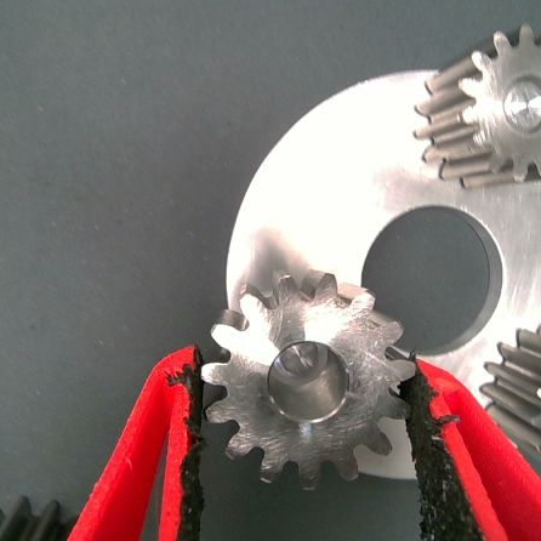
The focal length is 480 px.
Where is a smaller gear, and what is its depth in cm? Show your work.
Position in the image: (303, 377)
Edge pixels: (290, 460), (326, 274)
Size in pixels = sqrt((326 - 290)**2 + (460 - 274)**2) = 189 px
Physical size ~ 3.7 cm
Depth = focal length * physical size / size in pixels = 480 * 3.7 / 189 = 9.4 cm
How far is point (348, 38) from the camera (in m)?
0.16
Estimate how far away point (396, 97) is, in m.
0.15
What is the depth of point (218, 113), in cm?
15.3
